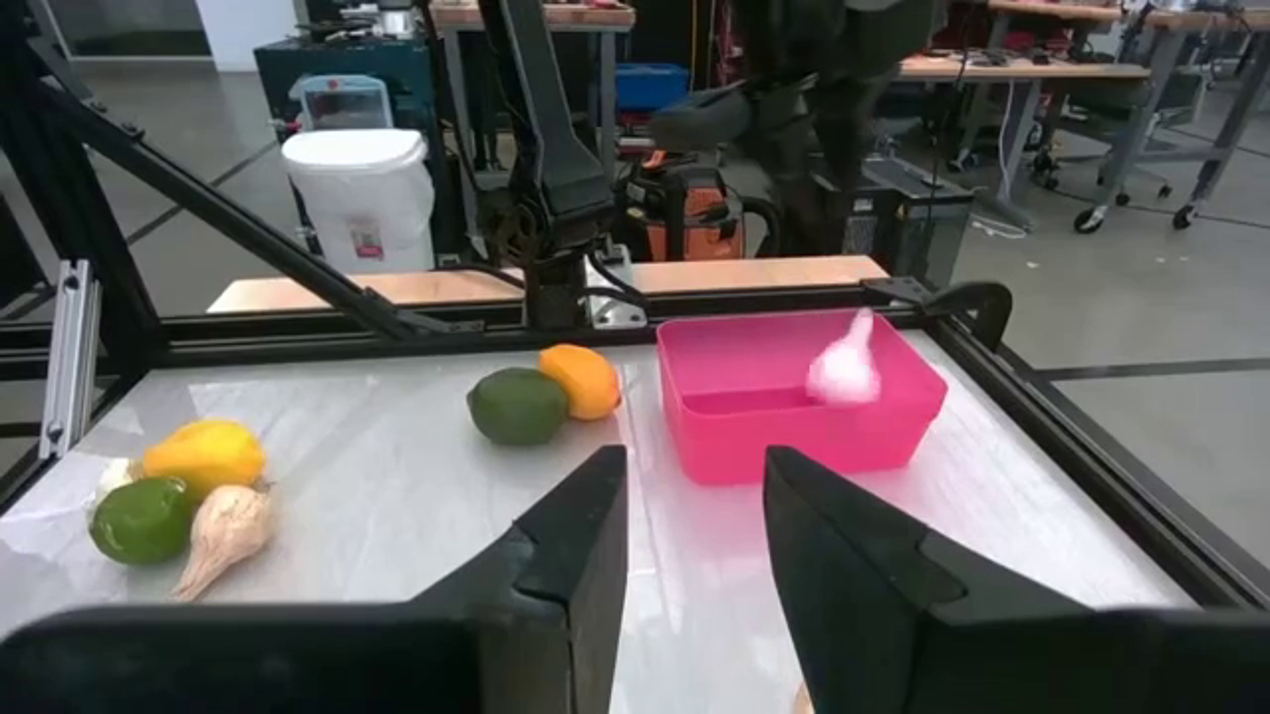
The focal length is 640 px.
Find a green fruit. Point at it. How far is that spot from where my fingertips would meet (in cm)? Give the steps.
Where the fingertips would meet: at (701, 470), depth ~ 10.9 cm
Green fruit: at (518, 399), depth ~ 46.0 cm
Forward = object depth - fingertip depth = 46.0 - 10.9 = 35.1 cm
Right of the fingertips ~ -9.7 cm
Down from the fingertips ~ 0.9 cm
Total distance = sqrt(forward**2 + right**2 + down**2) = sqrt(35.1**2 + (-9.7)**2 + 0.9**2) = 36.4 cm
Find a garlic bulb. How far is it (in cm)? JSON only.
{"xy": [231, 532], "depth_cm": 36.2}
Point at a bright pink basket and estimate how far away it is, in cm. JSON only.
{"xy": [743, 395], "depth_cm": 53.0}
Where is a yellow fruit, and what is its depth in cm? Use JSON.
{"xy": [209, 455], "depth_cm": 40.3}
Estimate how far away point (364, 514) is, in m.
0.420
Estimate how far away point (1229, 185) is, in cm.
373.8
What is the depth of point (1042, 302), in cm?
253.1
